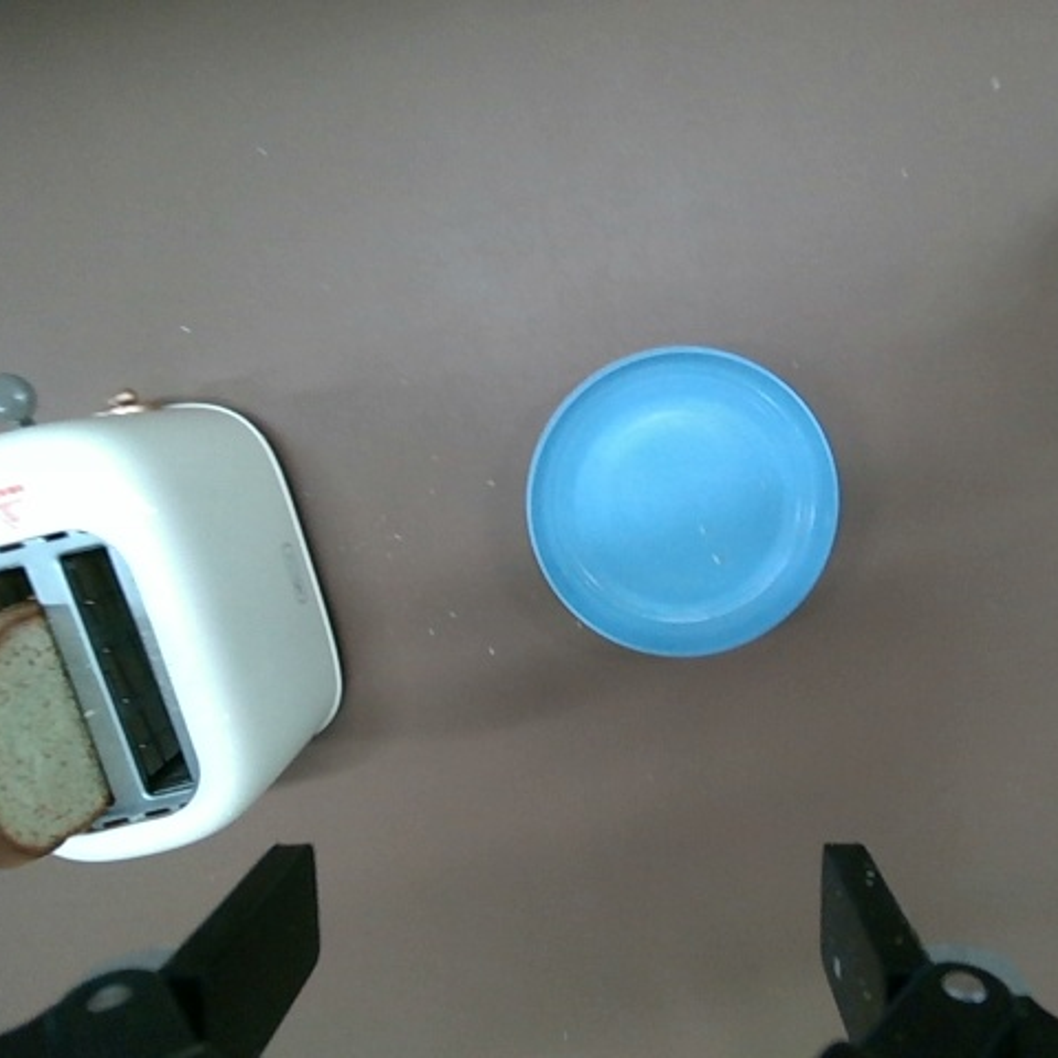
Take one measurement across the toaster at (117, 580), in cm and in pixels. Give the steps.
Real size ≈ 21.4 cm
Edge pixels: (51, 424), (223, 825)
Size in pixels = √((223 - 51)² + (825 - 424)²) = 436 px
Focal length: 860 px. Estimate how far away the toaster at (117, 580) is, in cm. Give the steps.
Depth = focal length × real size / size in pixels = 860 × 21.4 / 436 = 42.2 cm
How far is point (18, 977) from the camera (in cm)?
62.6
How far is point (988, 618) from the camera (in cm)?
58.8
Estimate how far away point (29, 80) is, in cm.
51.2
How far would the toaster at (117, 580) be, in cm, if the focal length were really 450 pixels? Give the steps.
Depth = focal length × real size / size in pixels = 450 × 21.4 / 436 = 22.1 cm
